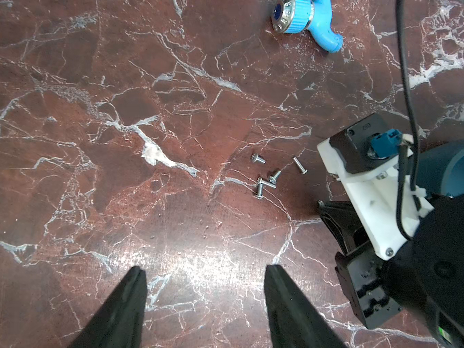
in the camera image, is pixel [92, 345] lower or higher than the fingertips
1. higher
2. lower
2
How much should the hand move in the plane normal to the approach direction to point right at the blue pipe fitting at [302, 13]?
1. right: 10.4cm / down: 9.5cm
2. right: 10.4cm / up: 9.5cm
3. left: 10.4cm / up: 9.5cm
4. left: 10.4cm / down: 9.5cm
2
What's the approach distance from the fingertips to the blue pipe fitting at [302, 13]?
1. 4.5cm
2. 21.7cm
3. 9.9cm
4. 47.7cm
2
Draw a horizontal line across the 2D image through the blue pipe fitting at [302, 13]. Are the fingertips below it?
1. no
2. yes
2
